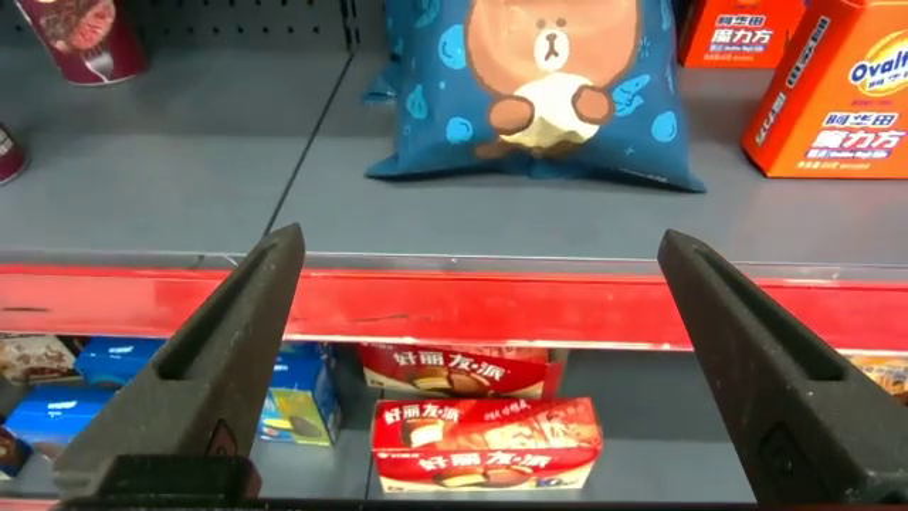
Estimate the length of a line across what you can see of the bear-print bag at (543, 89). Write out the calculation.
Real size ≈ 15.0 cm
Endpoints: (398, 84), (677, 95)
Size in pixels = √((677 - 398)² + (95 - 84)²) = 279 px
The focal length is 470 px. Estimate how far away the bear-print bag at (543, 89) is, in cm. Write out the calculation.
Depth = focal length × real size / size in pixels = 470 × 15.0 / 279 = 25.3 cm
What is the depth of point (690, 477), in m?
0.54
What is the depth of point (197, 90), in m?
0.39
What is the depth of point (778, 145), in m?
0.26
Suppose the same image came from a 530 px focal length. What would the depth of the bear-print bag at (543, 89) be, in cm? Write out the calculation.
Depth = focal length × real size / size in pixels = 530 × 15.0 / 279 = 28.5 cm
